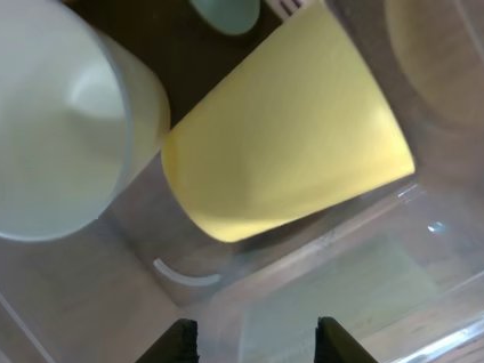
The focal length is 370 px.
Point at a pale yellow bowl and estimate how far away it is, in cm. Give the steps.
Location: (285, 144)
Endpoints: (170, 184), (375, 82)
Apparent span = sqrt((375 - 170)**2 + (184 - 82)**2) = 229 px
Actual span ~ 8.3 cm
Distance from the camera = focal length * actual span / apparent span = 370 * 8.3 / 229 = 13.4 cm
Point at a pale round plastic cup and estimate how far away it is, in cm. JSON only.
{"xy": [27, 175], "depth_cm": 14.2}
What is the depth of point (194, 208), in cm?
14.8
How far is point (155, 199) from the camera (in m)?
0.205
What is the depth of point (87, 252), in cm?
21.6
